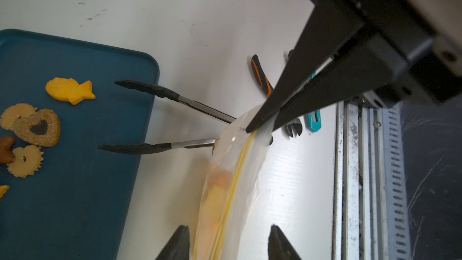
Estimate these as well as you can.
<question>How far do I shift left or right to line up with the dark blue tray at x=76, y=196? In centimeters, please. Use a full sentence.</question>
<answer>Lining my fingers up with the dark blue tray at x=76, y=196 takes a sideways move of 20.9 centimeters to the left.</answer>
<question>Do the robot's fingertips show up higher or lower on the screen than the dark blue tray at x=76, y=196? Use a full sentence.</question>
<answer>The robot's fingertips are lower in the photo.</answer>
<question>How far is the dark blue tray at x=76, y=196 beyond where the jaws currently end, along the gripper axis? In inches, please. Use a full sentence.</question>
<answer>The fingertips would come level with the dark blue tray at x=76, y=196 after a forward move of 4.5 inches.</answer>
